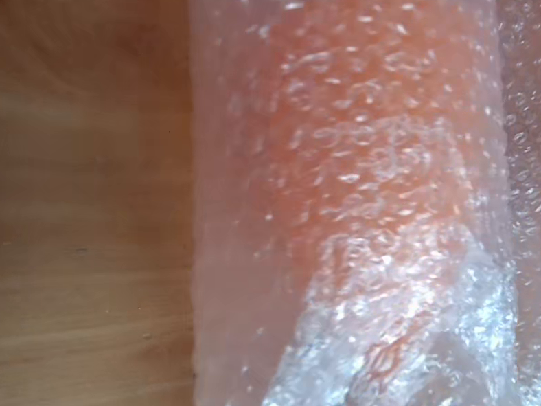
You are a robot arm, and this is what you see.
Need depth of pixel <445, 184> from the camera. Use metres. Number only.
0.136
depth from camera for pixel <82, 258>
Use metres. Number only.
0.158
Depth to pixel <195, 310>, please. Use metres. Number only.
0.172
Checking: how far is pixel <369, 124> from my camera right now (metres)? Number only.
0.137
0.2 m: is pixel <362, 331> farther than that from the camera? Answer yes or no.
no
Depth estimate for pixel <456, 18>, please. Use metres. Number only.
0.144
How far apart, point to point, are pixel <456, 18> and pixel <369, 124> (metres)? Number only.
0.045
